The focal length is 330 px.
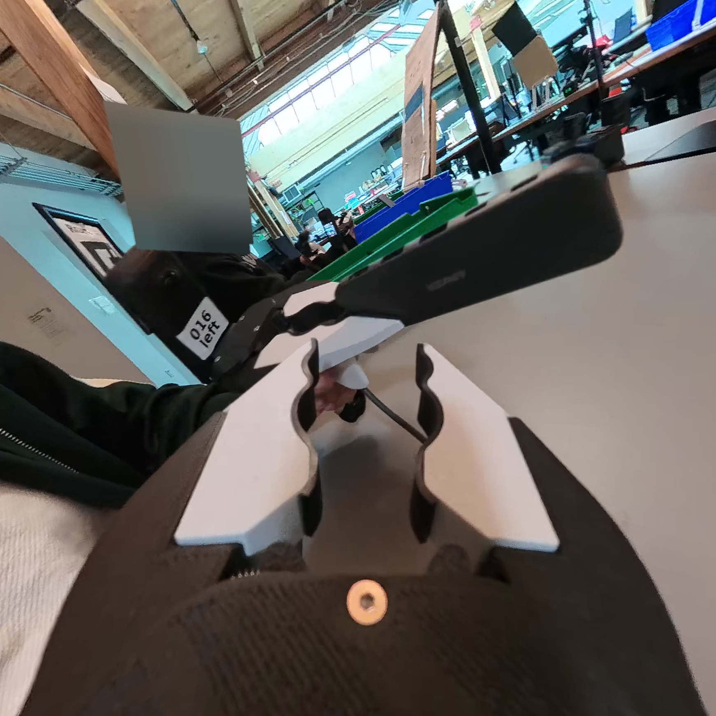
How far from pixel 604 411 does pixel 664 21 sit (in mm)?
2358

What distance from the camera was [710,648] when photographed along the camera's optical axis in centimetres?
10.0

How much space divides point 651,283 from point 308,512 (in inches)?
12.88

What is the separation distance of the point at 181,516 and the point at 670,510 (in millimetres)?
188

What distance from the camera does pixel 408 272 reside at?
0.485ft

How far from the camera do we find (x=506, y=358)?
28.7cm

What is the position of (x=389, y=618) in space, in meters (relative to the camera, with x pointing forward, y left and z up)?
(0.047, -0.005, -0.038)

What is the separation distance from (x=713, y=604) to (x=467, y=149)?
465.0cm

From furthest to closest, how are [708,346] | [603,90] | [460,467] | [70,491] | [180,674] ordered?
[603,90], [70,491], [708,346], [460,467], [180,674]

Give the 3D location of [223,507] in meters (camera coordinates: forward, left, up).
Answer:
(0.067, 0.027, -0.031)

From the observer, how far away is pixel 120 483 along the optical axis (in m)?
0.32

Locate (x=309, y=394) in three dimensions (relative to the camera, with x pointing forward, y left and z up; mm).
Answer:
(104, 15, -12)

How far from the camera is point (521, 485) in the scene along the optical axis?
7.0cm

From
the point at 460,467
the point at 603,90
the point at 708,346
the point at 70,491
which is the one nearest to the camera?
the point at 460,467

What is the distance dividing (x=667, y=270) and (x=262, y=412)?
13.33 inches

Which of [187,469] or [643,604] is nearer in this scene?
[643,604]

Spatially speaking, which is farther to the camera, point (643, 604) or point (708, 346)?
point (708, 346)

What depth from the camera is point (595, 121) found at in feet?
6.83

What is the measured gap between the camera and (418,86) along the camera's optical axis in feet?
3.71

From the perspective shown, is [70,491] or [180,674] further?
[70,491]

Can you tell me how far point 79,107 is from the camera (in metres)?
1.54

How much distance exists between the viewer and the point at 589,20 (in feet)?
5.29

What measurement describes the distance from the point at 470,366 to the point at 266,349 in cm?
18.7
